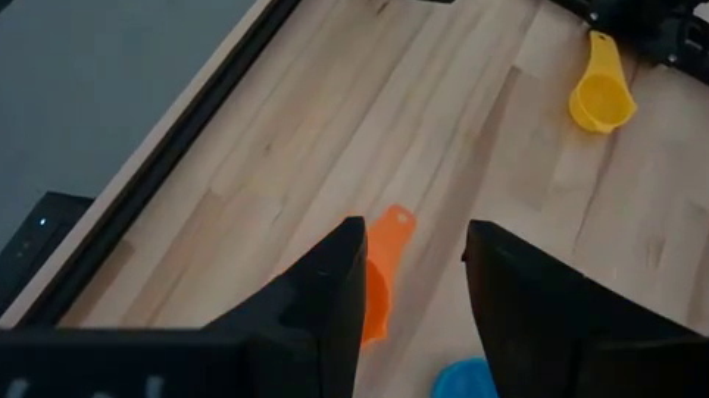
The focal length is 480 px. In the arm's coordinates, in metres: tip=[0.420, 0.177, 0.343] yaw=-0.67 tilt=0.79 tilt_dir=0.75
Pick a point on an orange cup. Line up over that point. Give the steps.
Orange cup: at (377, 276)
Going straight down, the gripper lands at: (336, 342)
Gap right in the picture ~ 0.029 m
Gap up in the picture ~ 0.047 m
Picture right, in the arm's axes = (cos(yaw), sin(yaw)) = (cos(-0.67), sin(-0.67)) = (0.784, -0.621)
Picture up, in the arm's axes = (-sin(yaw), cos(yaw)) = (0.621, 0.784)
Move = gap right * picture right + gap up * picture up = 0.029 * (0.784, -0.621) + 0.047 * (0.621, 0.784) = (0.052, 0.019) m
New position = tip + move = (0.420, 0.177) + (0.052, 0.019) = (0.472, 0.196) m
Distance to move = sqrt(0.052**2 + 0.019**2) = 0.055 m
Lined up before the move (within 0.02 m)? 0.055 >= 0.02, so no
